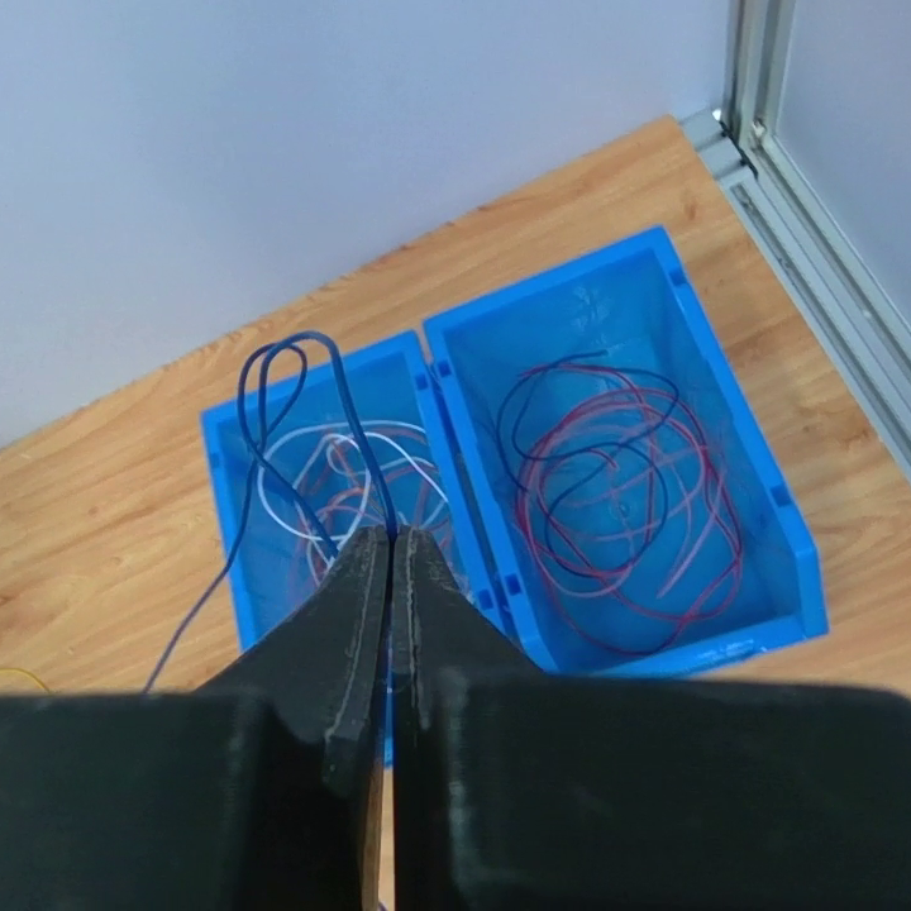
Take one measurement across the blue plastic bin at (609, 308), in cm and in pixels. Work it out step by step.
Real size ≈ 15.1 cm
Opposite edges: (481, 513), (757, 425)
Apparent size = √((757 − 481)² + (513 − 425)²) = 290 px
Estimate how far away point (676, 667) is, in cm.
45.1
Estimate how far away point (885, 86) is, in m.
0.460
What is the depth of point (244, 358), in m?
0.673
